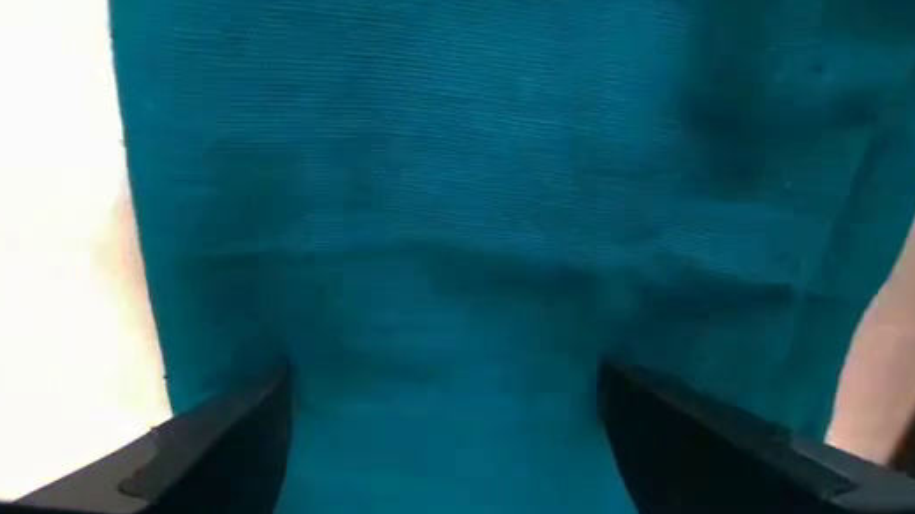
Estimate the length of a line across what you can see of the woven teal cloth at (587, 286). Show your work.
Real size ≈ 13.5 cm
Edges: (148, 286), (875, 286)
Size in the image = 875 - 148 = 727 px
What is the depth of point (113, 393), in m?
0.110
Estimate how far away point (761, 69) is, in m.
0.090
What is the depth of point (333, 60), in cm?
8.6
